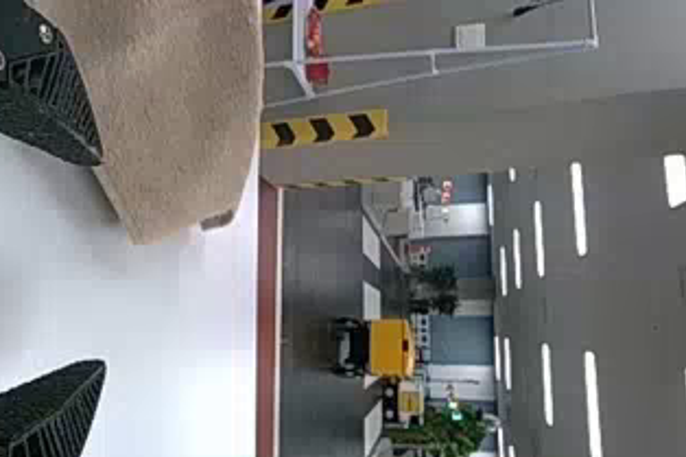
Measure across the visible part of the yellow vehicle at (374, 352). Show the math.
Physical size ≈ 51.0 cm
Edges: (374, 322), (374, 375)
Size in the image = 375 − 322 = 53 px
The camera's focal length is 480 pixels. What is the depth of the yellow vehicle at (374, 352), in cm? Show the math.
Distance = focal length × physical size / size in the image = 480 × 51.0 / 53 = 461.9 cm
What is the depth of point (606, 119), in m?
2.024
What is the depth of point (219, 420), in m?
0.441
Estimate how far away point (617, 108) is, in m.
1.922
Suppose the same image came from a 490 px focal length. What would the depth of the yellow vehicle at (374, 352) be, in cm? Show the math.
Distance = focal length × physical size / size in the image = 490 × 51.0 / 53 = 471.5 cm
